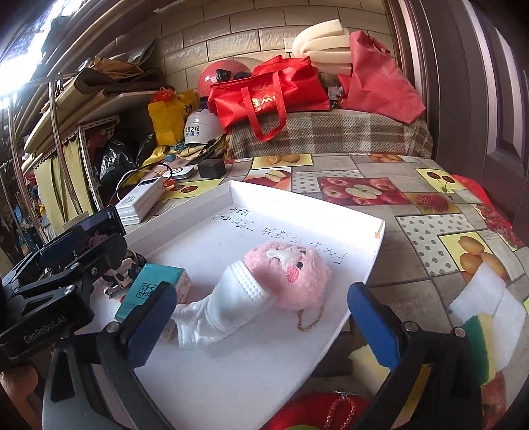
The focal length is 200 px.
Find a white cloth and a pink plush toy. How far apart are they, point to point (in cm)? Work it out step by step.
White cloth: pixel (237, 297), depth ≈ 12.7 cm
Pink plush toy: pixel (294, 272), depth ≈ 14.9 cm
Gap in the image plane ≈ 4.2 cm
Depth gap = 14.9 - 12.7 = 2.2 cm
Total distance = sqrt(gap in the image plane^2 + depth gap^2) = sqrt(4.2^2 + 2.2^2) = 4.7 cm
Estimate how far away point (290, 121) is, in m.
0.600
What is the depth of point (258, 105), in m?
0.568
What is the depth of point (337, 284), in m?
0.180
